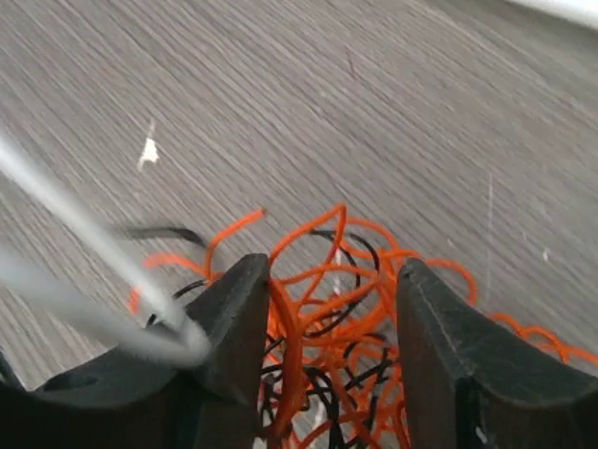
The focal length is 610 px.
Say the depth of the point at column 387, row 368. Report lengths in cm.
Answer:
20.8
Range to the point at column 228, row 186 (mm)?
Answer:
250
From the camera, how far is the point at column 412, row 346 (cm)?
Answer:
11.4
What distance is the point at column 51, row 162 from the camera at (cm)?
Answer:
28.1
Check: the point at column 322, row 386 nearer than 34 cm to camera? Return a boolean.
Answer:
True
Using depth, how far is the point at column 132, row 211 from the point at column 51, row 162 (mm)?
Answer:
52
